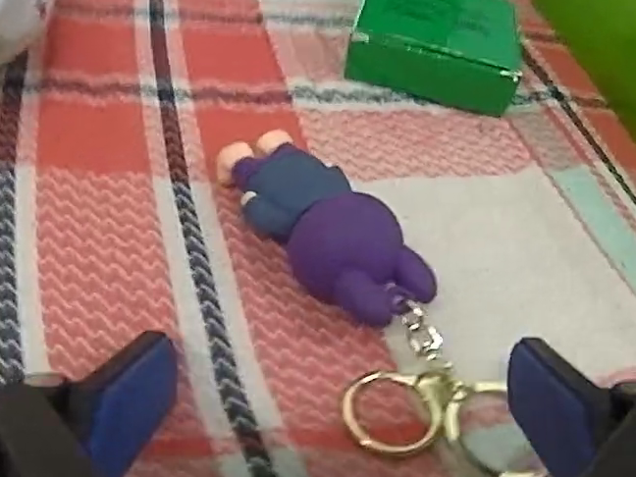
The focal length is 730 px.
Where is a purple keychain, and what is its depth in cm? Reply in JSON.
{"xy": [348, 252], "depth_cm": 16.8}
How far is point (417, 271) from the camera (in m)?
0.171
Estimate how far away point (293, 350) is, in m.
0.165
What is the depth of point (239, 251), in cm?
18.4
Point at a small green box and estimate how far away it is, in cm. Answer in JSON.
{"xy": [431, 40], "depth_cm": 24.6}
